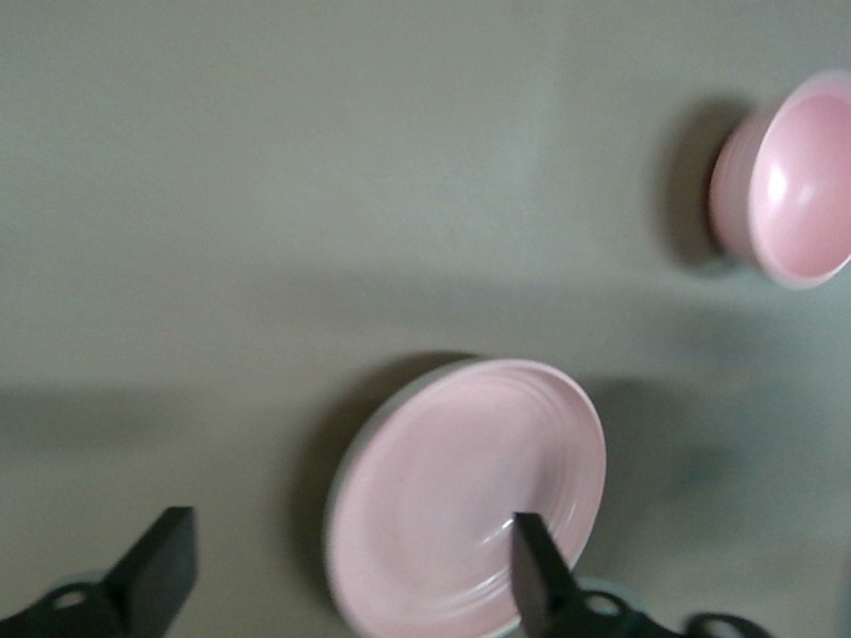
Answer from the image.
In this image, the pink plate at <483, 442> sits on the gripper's right.
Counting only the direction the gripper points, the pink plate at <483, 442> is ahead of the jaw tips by 0.194 meters.
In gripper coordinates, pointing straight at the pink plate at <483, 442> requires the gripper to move down.
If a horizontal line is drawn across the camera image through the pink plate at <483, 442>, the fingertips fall below it.
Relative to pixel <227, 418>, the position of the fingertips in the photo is lower.
